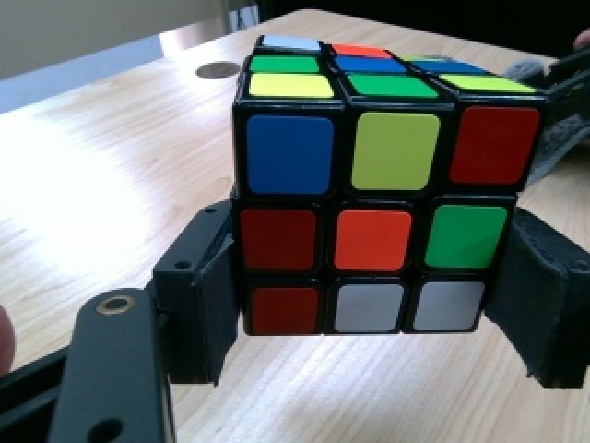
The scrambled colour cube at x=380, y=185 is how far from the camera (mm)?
~79 millimetres
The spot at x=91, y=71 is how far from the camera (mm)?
~1497 millimetres
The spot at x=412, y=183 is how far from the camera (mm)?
~79 millimetres
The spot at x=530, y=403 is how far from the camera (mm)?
~158 millimetres
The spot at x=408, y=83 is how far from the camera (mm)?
~80 millimetres
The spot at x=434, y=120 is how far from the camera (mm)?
~72 millimetres
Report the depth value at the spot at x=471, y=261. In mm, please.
~87 millimetres
